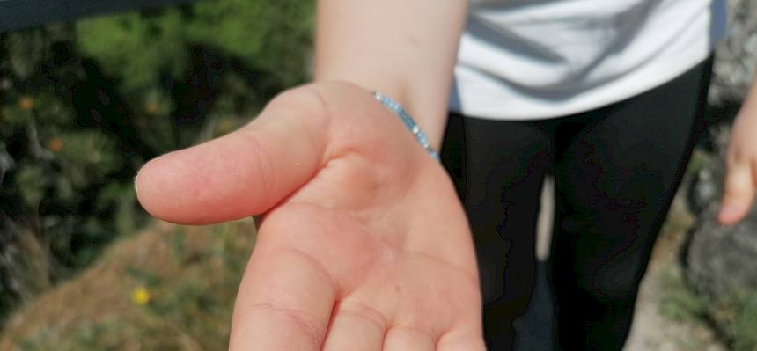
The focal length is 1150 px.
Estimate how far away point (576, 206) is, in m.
0.562
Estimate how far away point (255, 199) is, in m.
0.383
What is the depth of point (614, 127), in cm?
52.3
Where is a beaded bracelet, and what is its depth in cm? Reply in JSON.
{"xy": [407, 122], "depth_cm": 45.3}
